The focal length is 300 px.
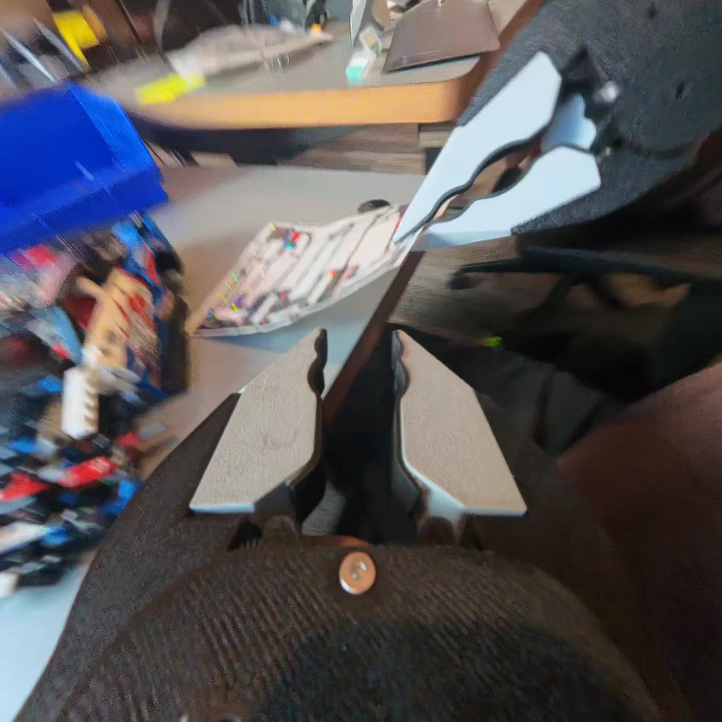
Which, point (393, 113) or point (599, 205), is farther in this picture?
point (393, 113)

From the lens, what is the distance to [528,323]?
60.2 centimetres

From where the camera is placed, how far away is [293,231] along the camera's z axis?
30.9 centimetres

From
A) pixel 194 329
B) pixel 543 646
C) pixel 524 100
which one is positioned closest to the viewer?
pixel 543 646

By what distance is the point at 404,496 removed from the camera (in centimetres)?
7.4

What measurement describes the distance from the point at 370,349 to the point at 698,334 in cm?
29.1

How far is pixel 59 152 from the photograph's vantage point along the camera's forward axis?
1.632ft

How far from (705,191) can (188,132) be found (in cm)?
60.6

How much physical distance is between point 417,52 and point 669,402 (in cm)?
39.5

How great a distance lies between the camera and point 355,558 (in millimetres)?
52

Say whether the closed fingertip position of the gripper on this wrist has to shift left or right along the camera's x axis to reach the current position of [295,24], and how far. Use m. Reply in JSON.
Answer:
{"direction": "left", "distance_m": 0.111}

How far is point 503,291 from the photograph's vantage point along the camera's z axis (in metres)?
1.12

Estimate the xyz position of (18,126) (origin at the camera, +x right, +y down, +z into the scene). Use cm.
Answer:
(-52.3, -35.7, 46.2)

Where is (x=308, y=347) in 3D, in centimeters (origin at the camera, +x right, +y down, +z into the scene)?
(-2.0, -0.5, 11.6)

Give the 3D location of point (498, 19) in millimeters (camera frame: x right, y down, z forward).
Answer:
(165, -412, 365)

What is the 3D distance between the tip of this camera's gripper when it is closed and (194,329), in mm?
170

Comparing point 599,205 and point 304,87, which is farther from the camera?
point 304,87

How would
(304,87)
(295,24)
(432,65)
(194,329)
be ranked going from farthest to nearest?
1. (295,24)
2. (304,87)
3. (432,65)
4. (194,329)

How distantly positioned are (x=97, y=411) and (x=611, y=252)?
0.37 m

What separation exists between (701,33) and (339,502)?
0.28 meters

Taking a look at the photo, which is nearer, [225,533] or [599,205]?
[225,533]

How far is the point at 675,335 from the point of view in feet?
0.94

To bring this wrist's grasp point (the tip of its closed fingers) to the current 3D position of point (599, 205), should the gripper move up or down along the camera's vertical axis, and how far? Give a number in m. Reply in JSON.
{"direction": "up", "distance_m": 0.060}

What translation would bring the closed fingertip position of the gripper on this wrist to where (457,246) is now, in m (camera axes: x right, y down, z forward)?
(0.416, -0.479, 1.154)

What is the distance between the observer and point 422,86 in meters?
0.28

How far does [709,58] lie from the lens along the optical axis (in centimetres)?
11.7

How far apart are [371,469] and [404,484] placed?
0.507 ft
